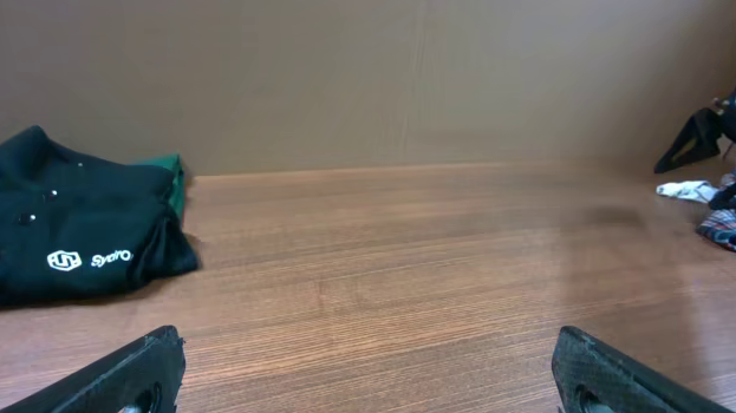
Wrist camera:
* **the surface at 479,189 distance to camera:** 60.1 cm
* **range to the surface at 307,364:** 29.7 cm
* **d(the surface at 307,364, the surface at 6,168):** 38.4 cm
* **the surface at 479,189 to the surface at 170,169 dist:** 44.5 cm
